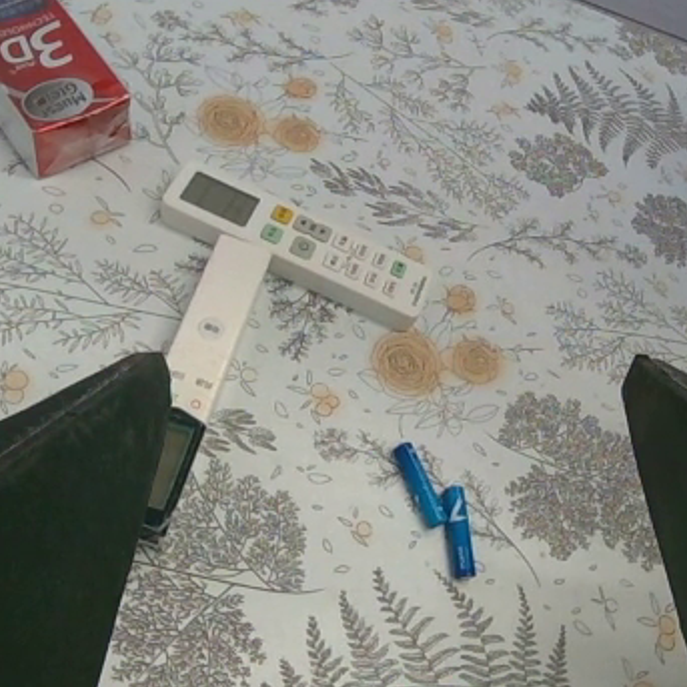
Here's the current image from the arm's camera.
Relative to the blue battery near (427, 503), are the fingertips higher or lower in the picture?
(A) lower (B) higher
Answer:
(B) higher
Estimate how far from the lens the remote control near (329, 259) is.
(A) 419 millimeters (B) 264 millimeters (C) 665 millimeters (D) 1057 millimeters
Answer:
(A) 419 millimeters
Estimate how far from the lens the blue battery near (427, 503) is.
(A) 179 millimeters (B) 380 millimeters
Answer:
(B) 380 millimeters
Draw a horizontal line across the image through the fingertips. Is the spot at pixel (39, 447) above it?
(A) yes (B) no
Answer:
(B) no
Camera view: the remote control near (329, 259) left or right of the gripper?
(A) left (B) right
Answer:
(A) left
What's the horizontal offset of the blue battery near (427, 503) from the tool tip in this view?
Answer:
Right 12 millimeters
